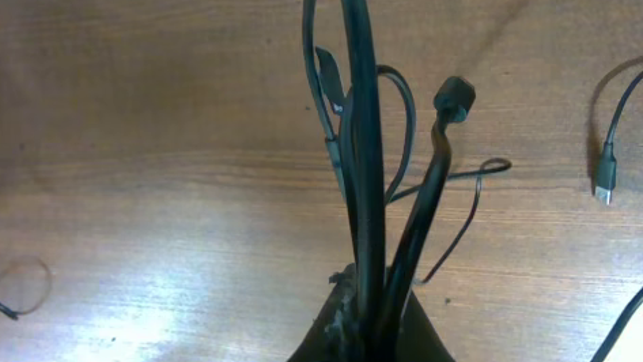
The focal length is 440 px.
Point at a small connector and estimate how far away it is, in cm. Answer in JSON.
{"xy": [606, 168], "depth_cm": 34.6}
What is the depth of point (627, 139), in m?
0.343
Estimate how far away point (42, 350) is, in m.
0.537
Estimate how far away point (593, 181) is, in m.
0.352
